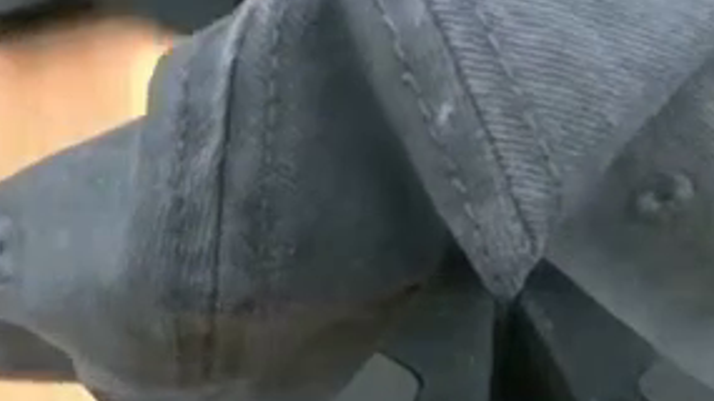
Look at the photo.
Q: What distance is the spot at pixel column 291, row 389 from the camera at?
(1) 123 mm (2) 65 mm
A: 1
Q: Estimate the true distance between the spot at pixel column 584, row 379 and the spot at pixel column 339, row 271.
(1) 74 mm (2) 48 mm
A: 2
Q: Tell me the distance from the viewpoint to the spot at pixel column 584, row 379.
(1) 18 mm (2) 9 mm (3) 36 mm (4) 69 mm
A: 4
Q: The spot at pixel column 261, row 342 — depth?
(1) 70 mm (2) 42 mm (3) 118 mm
A: 3
Q: Depth reading at the spot at pixel column 712, row 231?
(1) 111 mm (2) 61 mm
A: 1
Q: how far away is the spot at pixel column 469, row 221 from the camera in this shot
(1) 91 mm (2) 136 mm
A: 1
